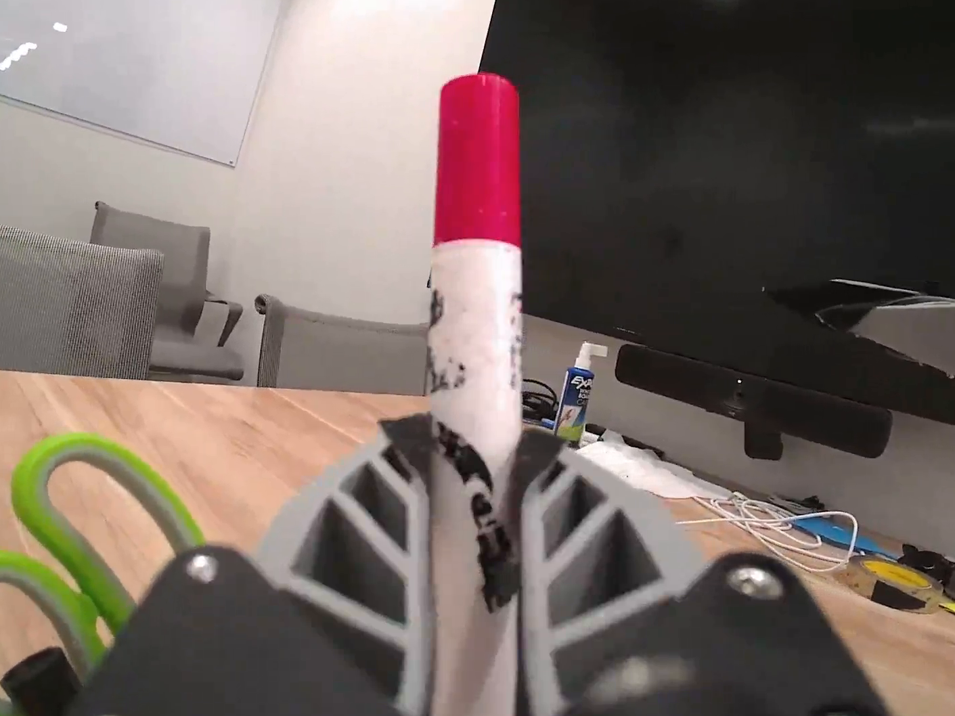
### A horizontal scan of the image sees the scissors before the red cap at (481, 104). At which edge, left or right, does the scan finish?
right

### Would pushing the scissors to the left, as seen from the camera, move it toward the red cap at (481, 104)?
no

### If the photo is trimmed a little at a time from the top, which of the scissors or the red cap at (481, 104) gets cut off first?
the red cap

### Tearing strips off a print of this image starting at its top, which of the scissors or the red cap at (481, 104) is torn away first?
the red cap

